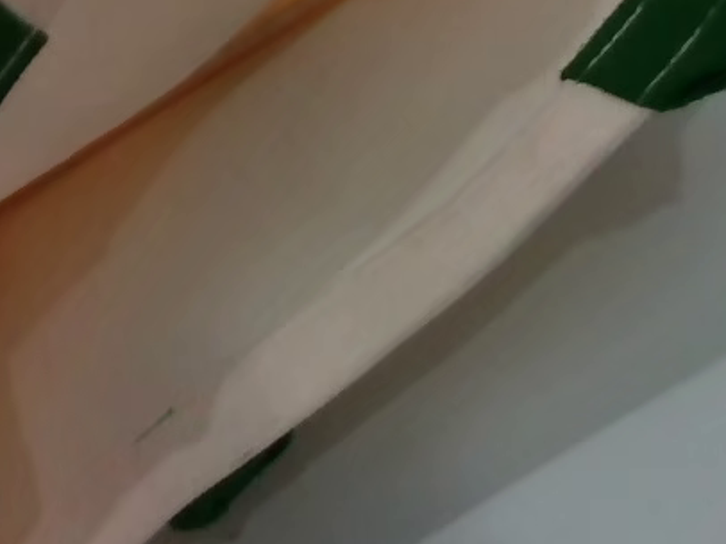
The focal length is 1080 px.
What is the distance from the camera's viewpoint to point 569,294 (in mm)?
299

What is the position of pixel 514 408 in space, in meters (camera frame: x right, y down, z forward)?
(0.039, 0.035, 0.280)

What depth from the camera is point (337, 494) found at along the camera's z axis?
0.912ft

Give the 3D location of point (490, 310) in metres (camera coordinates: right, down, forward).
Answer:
(0.036, 0.011, 0.303)

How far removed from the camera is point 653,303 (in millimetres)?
289

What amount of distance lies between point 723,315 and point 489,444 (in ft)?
0.226

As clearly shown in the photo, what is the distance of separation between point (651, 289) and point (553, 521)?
7.3 centimetres

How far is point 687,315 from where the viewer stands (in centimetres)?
28.3

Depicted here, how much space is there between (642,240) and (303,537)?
12.4 cm

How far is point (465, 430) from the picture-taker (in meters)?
0.280

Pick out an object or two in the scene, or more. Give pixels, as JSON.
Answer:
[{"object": "open bag", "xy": [308, 228]}]

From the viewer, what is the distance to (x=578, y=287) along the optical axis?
0.982 ft

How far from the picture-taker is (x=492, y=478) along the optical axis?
0.880ft

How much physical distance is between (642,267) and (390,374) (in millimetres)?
75

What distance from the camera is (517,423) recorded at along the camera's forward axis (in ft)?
0.907
